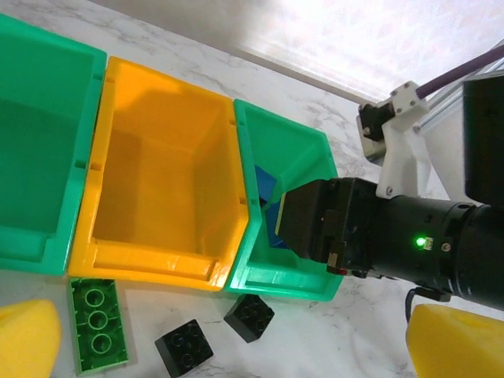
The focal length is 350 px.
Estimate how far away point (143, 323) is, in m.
0.274
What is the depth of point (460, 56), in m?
0.653
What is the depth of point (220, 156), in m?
0.318
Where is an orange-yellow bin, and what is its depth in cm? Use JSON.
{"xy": [164, 215], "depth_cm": 33.0}
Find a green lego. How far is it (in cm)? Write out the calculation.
Location: (93, 302)
Edges: (92, 278), (102, 369)
Size in pixels = sqrt((102 - 92)^2 + (369 - 278)^2) = 92 px
Actual size: about 6.3 cm
Depth = focal length * actual size / size in pixels = 350 * 6.3 / 92 = 24.0 cm
